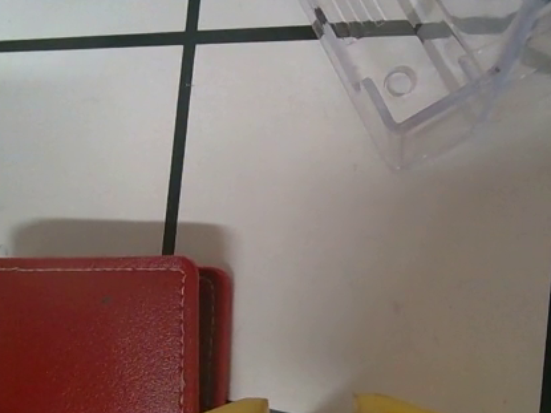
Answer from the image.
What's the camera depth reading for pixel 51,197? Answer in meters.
0.165

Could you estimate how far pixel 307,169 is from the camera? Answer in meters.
0.135

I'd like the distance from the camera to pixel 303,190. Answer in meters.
0.135

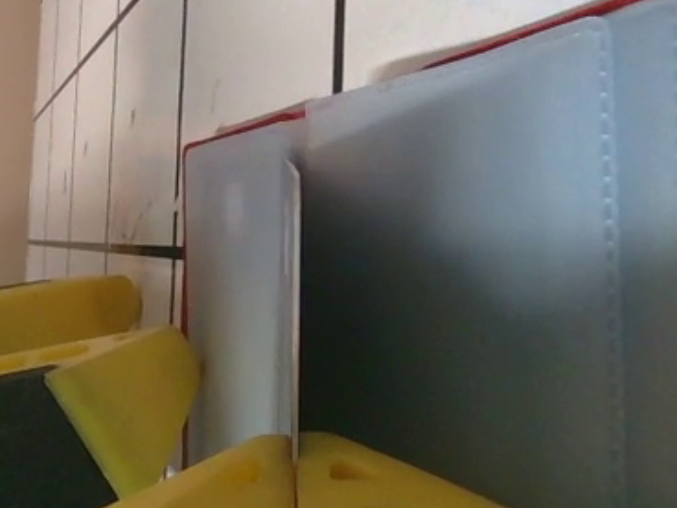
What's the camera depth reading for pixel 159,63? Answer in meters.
0.246

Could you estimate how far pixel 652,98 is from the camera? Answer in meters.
0.067

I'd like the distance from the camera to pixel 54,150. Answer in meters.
0.463

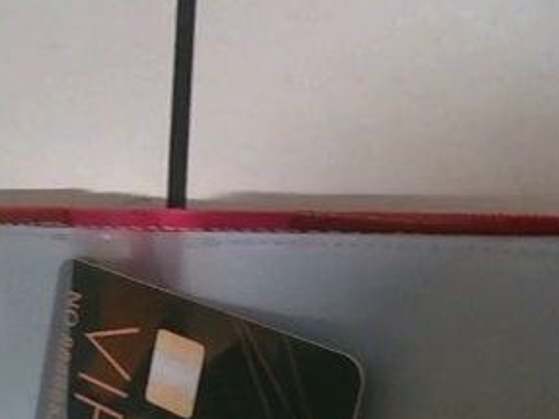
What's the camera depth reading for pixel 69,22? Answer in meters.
0.138

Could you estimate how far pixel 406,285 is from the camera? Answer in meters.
0.100

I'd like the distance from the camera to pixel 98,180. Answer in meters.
0.132

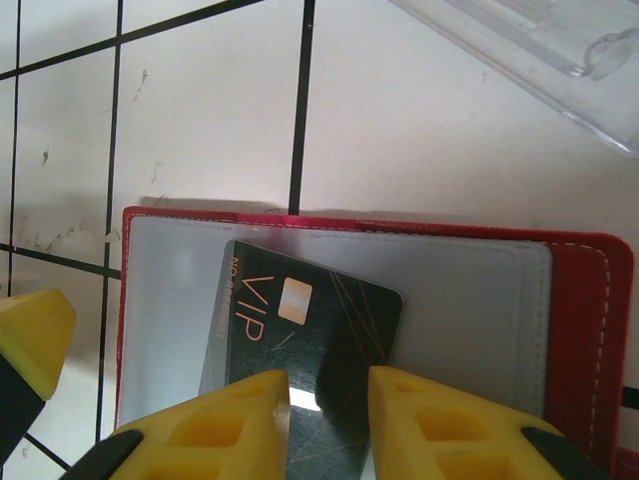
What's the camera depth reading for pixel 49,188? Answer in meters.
0.201

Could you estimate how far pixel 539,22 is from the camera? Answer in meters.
0.084

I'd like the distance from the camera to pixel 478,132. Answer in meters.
0.090

